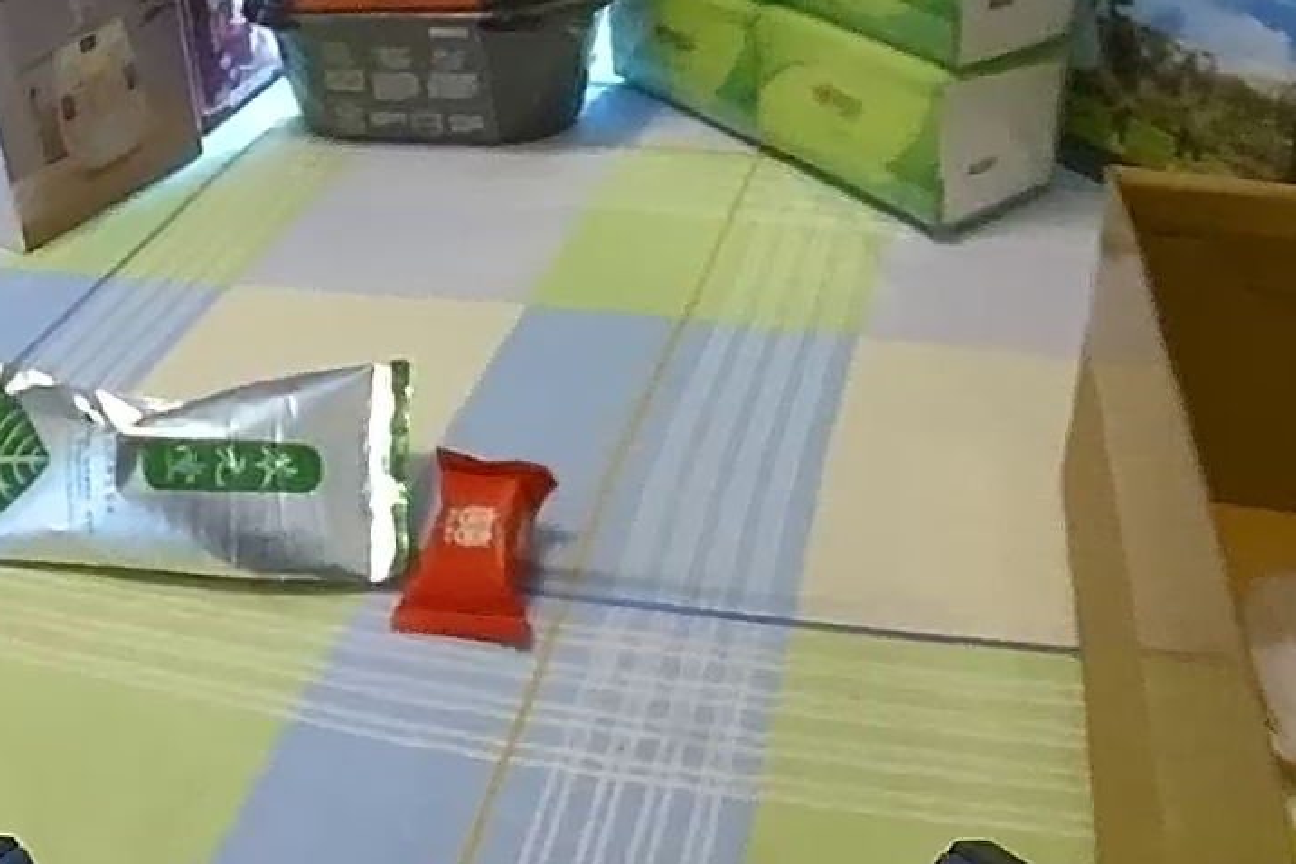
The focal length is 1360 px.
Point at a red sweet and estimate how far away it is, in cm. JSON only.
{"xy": [470, 568], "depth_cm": 44.1}
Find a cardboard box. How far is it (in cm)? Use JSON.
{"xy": [1295, 380], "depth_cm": 40.3}
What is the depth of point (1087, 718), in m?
0.38
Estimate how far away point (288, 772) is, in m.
0.40
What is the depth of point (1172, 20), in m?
0.56
